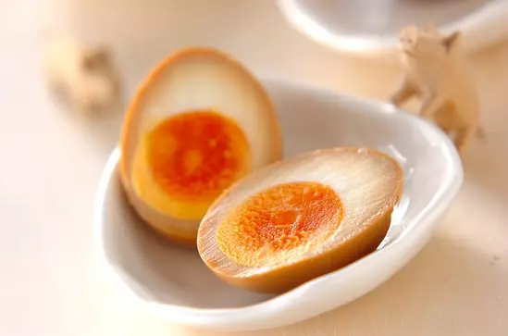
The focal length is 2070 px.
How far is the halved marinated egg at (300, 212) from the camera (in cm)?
51.8
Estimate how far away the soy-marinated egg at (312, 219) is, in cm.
51.8
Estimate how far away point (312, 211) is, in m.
0.508
